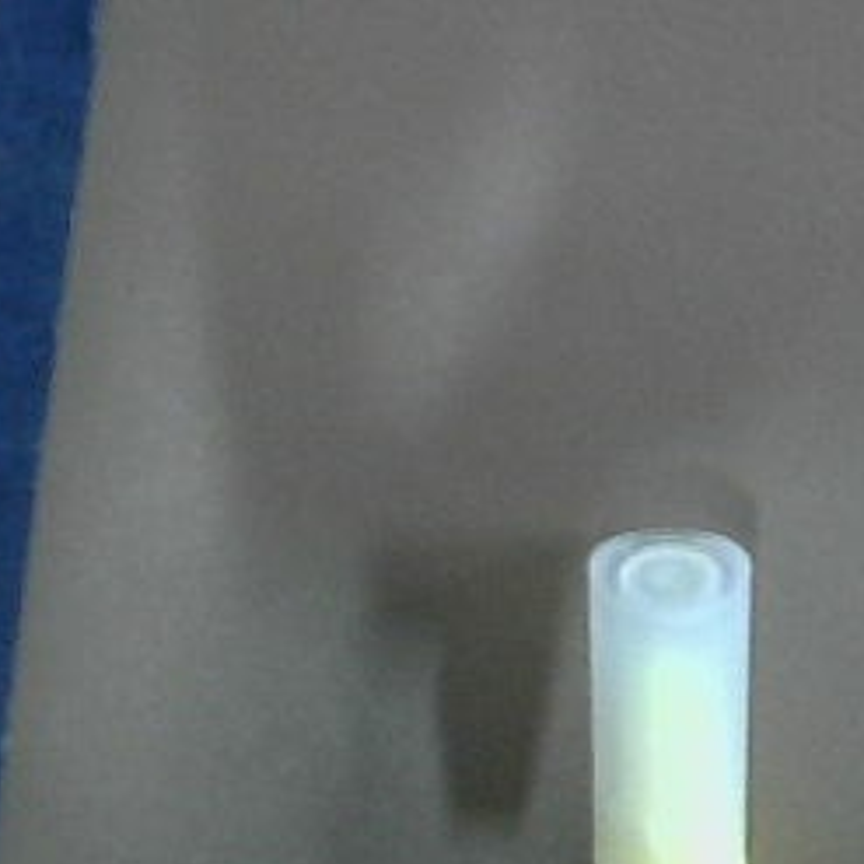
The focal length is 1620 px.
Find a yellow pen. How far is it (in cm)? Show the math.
Position in the image: (666, 585)
Endpoints: (596, 795), (743, 795)
Span in the image = 743 - 596 = 147 px
Actual span ≈ 1.5 cm
Distance from the camera = focal length * actual span / span in the image = 1620 * 1.5 / 147 = 16.5 cm
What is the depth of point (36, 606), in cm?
16.7
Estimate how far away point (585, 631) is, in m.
0.165
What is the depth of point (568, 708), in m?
0.168
